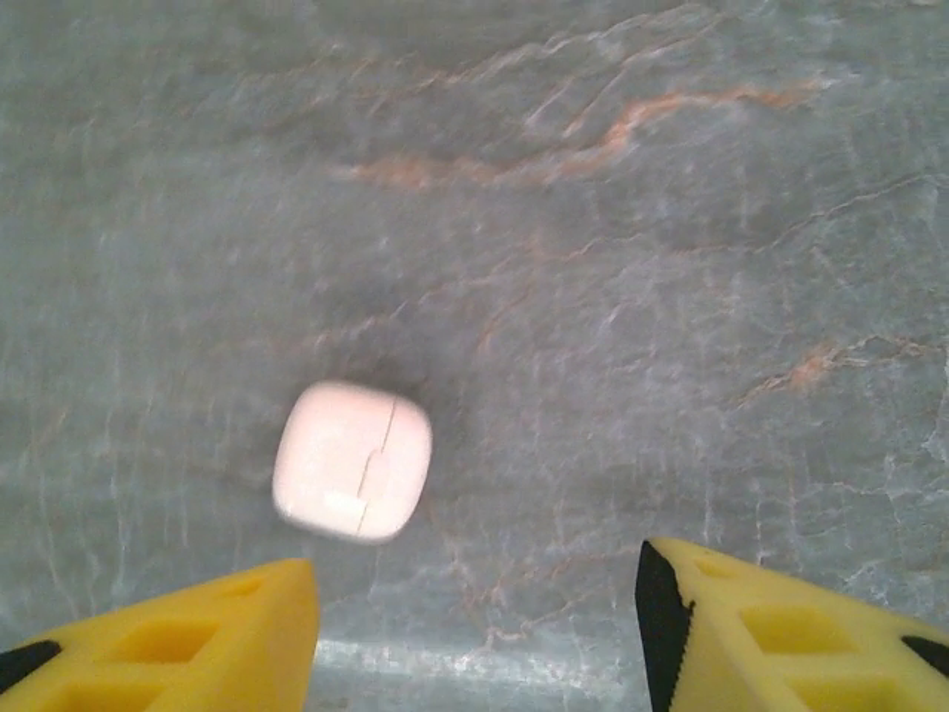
Q1. More than 0.1 m wide: is that true of the white case seen at (353, 462)?
A1. No.

Q2. How far does the white case seen at (353, 462) lie from the point of view of this shot?
A2. 0.17 m.

